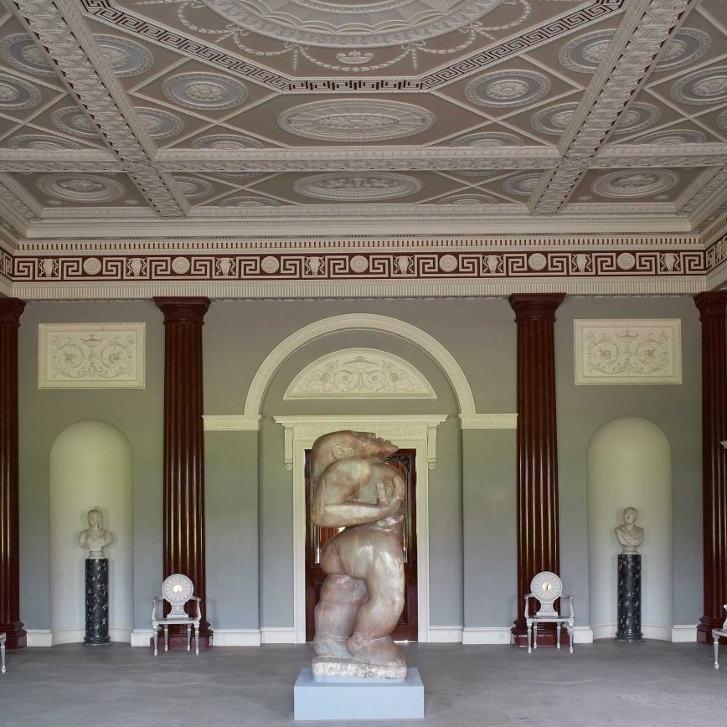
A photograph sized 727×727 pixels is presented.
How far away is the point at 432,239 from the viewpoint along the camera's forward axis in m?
12.5

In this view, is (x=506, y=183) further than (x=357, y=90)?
Yes

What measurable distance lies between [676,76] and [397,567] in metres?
4.59

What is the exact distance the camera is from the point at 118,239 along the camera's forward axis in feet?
41.1

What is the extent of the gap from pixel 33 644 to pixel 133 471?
2.42 meters

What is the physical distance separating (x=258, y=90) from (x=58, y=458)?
21.5 ft

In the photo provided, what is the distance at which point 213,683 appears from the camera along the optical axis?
988 cm

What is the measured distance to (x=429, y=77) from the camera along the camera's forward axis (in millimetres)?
8283

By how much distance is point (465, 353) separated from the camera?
12.7m

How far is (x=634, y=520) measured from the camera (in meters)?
12.8

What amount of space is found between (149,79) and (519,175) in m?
4.32

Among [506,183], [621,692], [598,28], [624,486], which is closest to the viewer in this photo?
[598,28]

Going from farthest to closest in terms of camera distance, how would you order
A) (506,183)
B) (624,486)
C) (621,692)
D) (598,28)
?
(624,486) > (506,183) > (621,692) > (598,28)

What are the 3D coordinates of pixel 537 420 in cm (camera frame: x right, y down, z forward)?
(214, 71, 1241)

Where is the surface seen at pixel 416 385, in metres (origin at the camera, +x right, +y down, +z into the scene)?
(0.68, 0.28, 12.81)

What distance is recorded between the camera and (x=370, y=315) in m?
12.7

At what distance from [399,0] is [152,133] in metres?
3.47

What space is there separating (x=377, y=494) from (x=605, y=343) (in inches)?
211

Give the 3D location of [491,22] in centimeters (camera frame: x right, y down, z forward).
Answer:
(92, -246, 727)

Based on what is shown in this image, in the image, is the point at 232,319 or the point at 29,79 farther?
the point at 232,319

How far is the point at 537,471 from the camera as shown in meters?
12.3

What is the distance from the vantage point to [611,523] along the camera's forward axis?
520 inches
